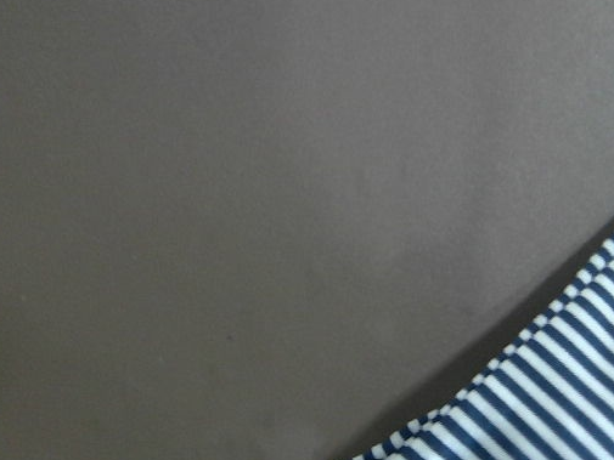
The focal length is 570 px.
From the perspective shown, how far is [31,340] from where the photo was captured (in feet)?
0.515

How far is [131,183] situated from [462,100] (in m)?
0.098

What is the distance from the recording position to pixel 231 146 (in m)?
0.160

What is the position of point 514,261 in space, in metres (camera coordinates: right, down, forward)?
(0.061, 0.009, 0.166)

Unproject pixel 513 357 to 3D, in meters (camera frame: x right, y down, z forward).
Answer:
(0.058, 0.036, 0.157)

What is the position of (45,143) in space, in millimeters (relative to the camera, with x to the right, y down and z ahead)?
(-72, -24, 158)

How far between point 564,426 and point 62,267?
5.64 inches

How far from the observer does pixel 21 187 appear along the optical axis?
0.515ft

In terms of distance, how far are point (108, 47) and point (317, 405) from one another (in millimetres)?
117

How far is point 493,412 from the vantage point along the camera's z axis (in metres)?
0.153

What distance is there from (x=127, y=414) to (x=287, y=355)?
4.7cm

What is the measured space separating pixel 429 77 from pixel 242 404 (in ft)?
0.356

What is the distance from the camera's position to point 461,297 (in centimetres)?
16.5

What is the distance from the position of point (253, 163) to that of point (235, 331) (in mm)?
48

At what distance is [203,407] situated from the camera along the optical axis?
16.0 cm

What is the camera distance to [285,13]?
0.161m

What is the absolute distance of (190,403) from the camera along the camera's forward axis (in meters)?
0.160

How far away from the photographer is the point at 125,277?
0.521 feet
